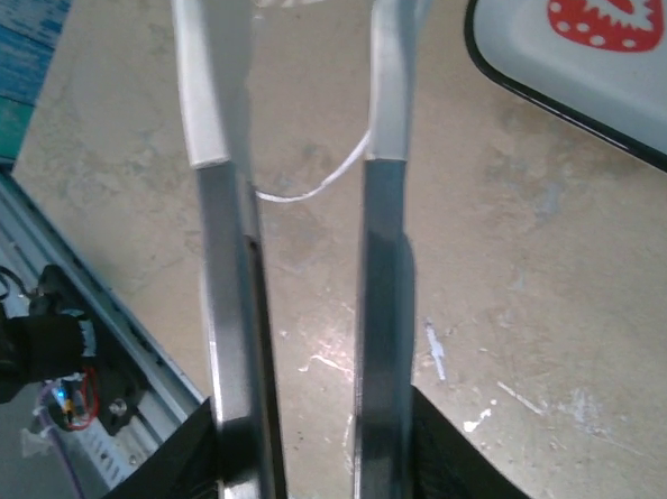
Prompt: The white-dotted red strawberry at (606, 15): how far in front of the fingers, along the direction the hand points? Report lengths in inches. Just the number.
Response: 7.3

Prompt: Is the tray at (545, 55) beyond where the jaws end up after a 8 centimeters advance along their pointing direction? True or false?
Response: true

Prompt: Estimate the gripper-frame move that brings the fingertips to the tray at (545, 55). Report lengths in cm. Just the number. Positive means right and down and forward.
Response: [+12.3, -6.1, +19.2]

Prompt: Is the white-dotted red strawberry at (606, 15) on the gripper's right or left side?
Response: right

